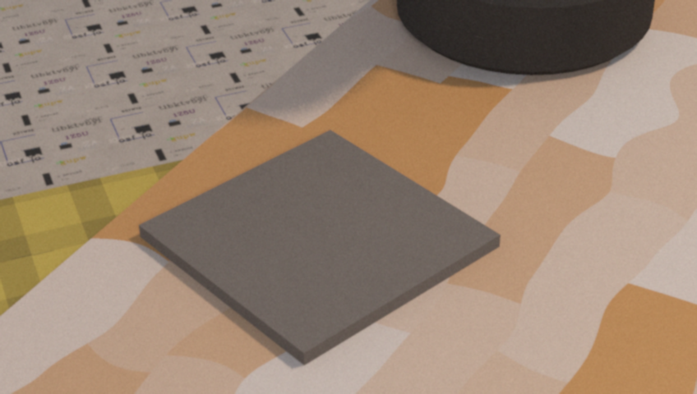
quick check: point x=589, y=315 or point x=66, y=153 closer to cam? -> Point x=589, y=315
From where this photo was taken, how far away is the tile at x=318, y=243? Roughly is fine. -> 444 millimetres
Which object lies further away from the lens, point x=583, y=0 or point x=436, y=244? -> Point x=583, y=0
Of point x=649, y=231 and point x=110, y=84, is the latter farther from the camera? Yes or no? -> Yes
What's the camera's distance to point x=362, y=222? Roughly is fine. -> 453 millimetres
